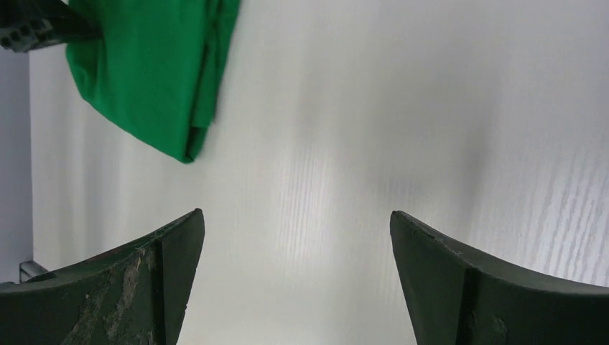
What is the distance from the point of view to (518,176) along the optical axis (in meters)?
0.202

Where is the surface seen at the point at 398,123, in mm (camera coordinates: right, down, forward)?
(73, -39, 241)

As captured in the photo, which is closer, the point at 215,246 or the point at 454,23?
the point at 454,23

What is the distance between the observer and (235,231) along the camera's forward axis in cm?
33.8

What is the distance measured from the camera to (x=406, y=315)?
0.246 meters

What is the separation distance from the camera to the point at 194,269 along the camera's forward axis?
13.5 cm

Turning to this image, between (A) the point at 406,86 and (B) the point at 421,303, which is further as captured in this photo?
(A) the point at 406,86

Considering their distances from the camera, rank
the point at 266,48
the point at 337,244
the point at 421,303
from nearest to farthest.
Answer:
the point at 421,303 → the point at 337,244 → the point at 266,48

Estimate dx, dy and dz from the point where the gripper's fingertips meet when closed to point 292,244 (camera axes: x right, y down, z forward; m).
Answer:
(-0.008, 0.047, 0.151)

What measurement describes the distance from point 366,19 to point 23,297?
0.264 m

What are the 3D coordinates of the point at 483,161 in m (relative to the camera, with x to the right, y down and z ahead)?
(0.123, -0.009, 0.212)

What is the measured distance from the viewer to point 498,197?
0.209m

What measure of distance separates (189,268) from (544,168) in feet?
0.705

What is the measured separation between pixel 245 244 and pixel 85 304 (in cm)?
27.0

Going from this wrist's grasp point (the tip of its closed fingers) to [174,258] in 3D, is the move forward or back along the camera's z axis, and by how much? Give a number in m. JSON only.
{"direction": "back", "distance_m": 0.037}

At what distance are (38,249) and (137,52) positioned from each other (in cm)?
54.2

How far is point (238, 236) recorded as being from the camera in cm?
33.6

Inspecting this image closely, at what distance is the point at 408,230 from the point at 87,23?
464 millimetres

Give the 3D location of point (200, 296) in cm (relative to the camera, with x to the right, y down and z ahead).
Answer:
(-12.6, 14.8, 37.5)

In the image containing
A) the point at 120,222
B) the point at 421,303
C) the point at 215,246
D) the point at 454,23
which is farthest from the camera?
the point at 120,222

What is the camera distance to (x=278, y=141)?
302 millimetres

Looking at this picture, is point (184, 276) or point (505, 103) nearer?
point (184, 276)

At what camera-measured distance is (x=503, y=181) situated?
0.207 meters

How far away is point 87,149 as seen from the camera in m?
0.503

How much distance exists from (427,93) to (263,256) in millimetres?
217

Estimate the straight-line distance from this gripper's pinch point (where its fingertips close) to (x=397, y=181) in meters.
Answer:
0.123

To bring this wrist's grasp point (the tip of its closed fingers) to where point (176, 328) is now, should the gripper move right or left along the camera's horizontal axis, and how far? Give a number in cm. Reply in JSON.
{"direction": "left", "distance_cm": 4.5}
